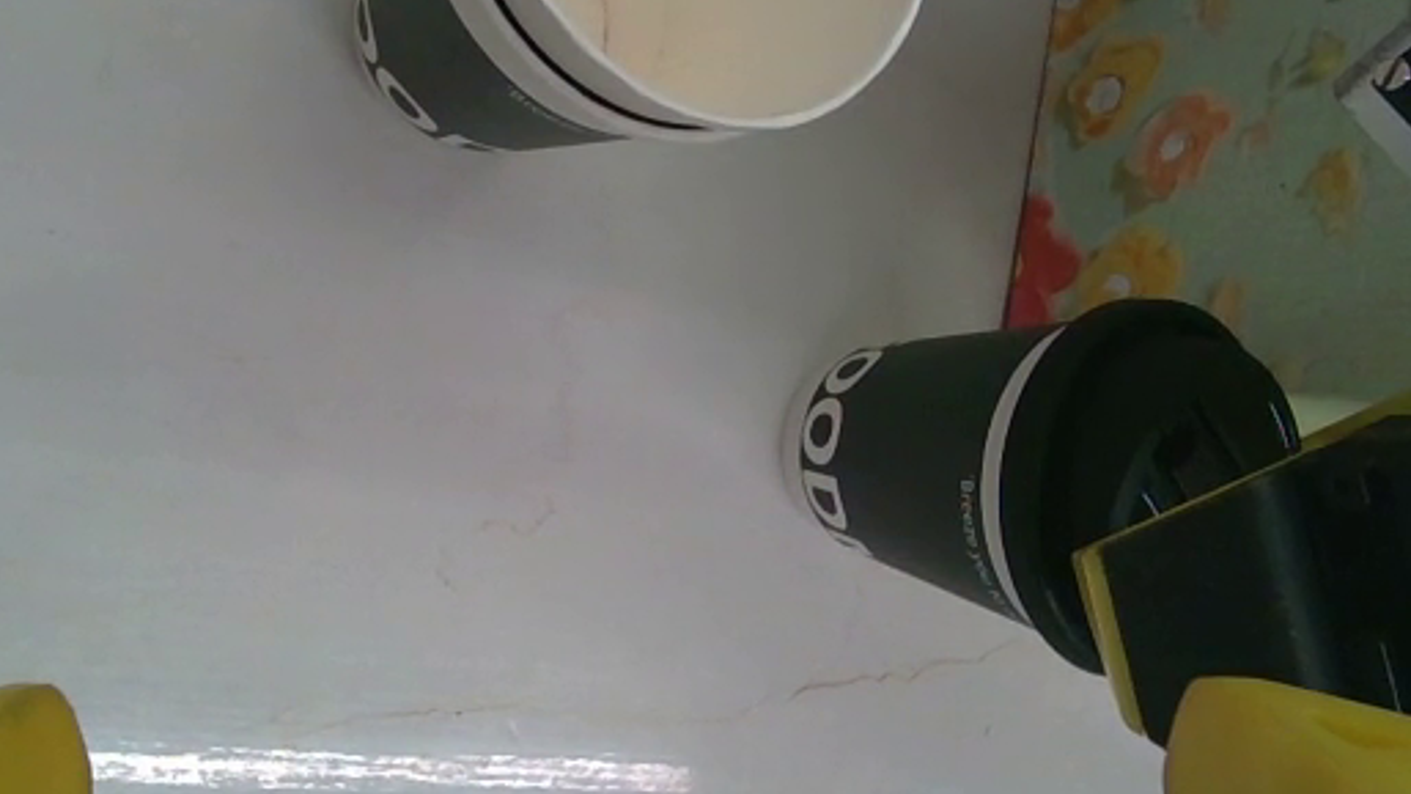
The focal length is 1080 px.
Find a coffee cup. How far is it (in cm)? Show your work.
Pixel: (926, 476)
Opposite edges: (911, 576), (1157, 299)
Size in the image = √((1157 - 911)² + (576 - 299)²) = 370 px
Real size ≈ 9.4 cm
Distance = focal length · real size / size in the image = 1080 · 9.4 / 370 = 27.4 cm
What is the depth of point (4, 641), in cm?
23.7
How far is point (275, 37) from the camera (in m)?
0.260
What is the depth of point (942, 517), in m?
0.264
